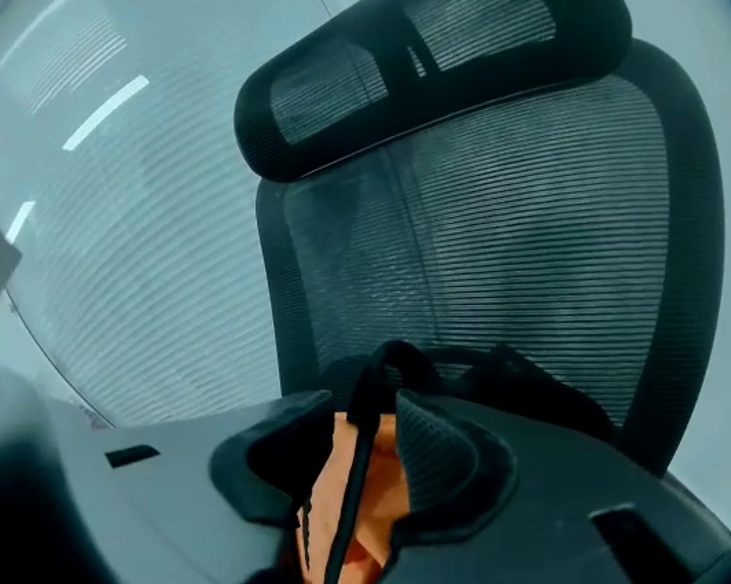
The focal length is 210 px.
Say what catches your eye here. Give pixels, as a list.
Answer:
- black strap (355,491)

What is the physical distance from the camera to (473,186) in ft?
0.465

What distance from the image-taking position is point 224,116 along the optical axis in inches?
10.03

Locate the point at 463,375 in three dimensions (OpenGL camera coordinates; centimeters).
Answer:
(8.2, -7.1, -15.8)

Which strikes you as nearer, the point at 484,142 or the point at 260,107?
the point at 484,142

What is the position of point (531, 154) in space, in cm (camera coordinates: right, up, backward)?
(12.2, 10.0, -11.1)

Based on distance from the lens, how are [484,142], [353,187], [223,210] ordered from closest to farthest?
[484,142]
[353,187]
[223,210]

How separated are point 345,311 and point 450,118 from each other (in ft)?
0.709

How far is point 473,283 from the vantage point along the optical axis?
0.501ft

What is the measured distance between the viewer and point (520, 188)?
0.122 metres

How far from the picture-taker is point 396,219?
185 mm

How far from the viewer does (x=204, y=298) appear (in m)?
0.326

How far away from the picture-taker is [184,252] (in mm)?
304

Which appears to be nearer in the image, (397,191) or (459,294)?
(459,294)

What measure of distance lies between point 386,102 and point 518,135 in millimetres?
119

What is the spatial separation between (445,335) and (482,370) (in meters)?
0.042

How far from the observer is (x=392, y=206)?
18.5 centimetres

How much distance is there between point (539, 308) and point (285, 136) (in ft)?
0.953
